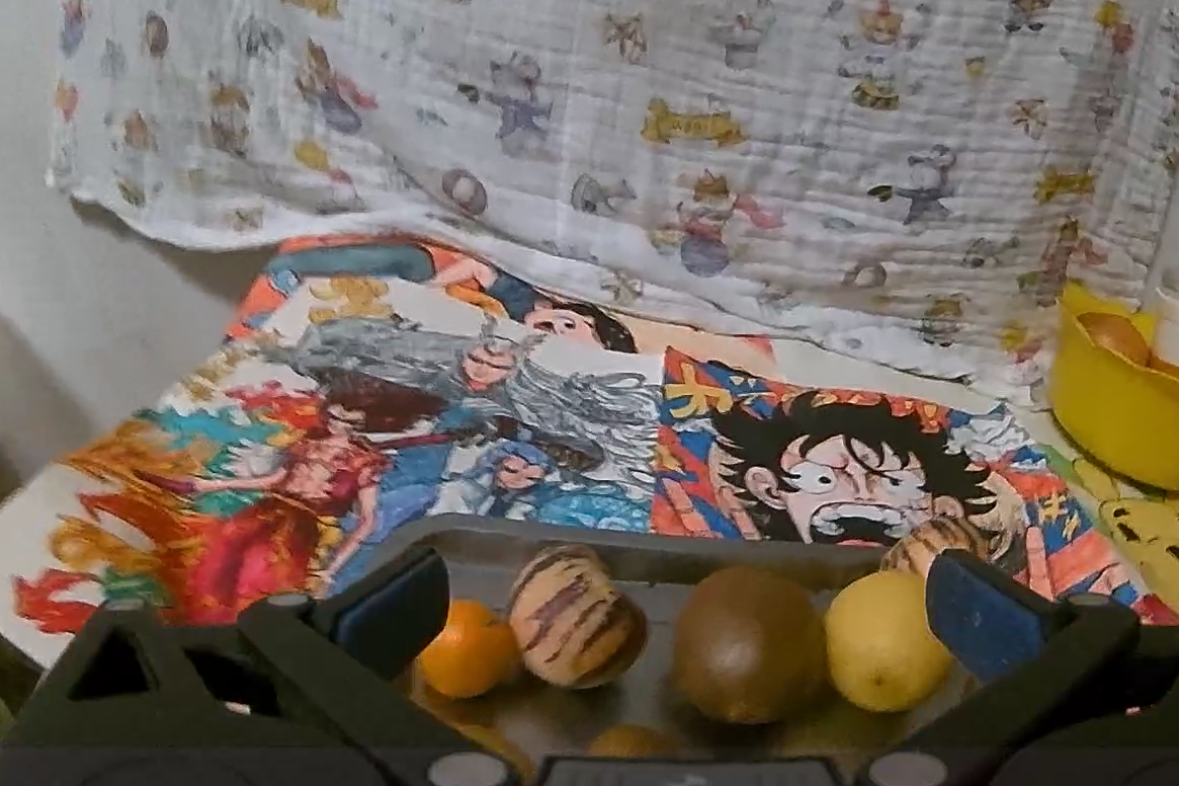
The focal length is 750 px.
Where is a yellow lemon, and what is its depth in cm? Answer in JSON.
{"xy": [885, 643], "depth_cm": 25.6}
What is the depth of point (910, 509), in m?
0.413
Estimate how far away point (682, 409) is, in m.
0.452
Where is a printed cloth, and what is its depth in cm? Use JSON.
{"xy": [662, 5], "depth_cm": 46.7}
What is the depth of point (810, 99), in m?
0.506
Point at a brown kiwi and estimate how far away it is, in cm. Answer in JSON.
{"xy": [748, 648], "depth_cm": 24.5}
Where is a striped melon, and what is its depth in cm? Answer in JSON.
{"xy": [576, 618], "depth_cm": 24.0}
